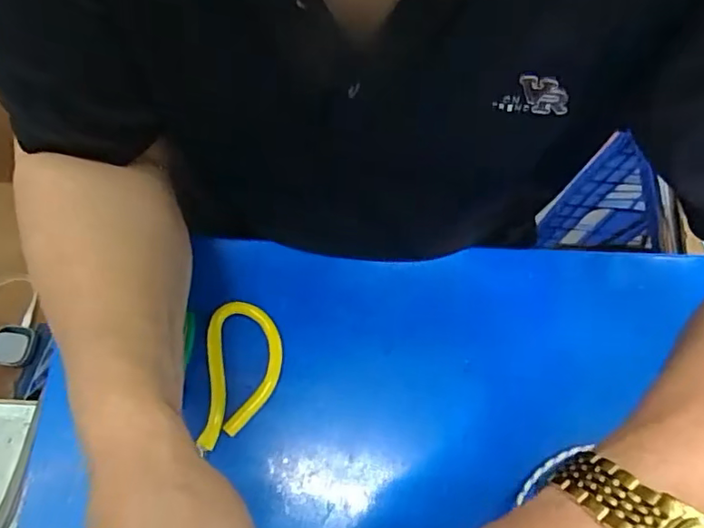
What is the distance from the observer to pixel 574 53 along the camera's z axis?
0.793 feet

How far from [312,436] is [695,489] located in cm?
25.8

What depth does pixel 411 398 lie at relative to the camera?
422mm

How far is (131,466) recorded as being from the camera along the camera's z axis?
21.3 centimetres

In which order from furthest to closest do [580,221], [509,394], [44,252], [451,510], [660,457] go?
[580,221], [509,394], [451,510], [44,252], [660,457]

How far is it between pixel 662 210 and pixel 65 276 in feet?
2.119

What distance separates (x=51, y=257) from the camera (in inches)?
11.43

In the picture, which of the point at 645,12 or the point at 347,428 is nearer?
the point at 645,12

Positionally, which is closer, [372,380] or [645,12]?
[645,12]

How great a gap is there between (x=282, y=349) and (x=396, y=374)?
9.1 cm

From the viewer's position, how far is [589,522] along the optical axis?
0.185m

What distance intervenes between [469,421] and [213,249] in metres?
0.233

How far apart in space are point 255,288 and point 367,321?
0.093 m

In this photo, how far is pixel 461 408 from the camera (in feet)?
1.381

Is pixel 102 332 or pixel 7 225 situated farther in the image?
pixel 7 225

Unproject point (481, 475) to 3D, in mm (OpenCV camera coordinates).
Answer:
(94, 155, 400)

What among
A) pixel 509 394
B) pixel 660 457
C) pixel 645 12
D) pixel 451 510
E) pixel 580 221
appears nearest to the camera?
pixel 660 457

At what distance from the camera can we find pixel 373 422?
411 millimetres

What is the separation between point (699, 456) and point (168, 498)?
0.194 m

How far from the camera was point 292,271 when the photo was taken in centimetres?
43.2

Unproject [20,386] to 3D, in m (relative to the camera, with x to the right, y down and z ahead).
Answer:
(-0.471, 0.175, 0.782)

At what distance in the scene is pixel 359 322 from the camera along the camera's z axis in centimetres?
43.5

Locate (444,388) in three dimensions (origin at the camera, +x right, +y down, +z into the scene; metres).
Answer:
(0.072, 0.097, 0.427)
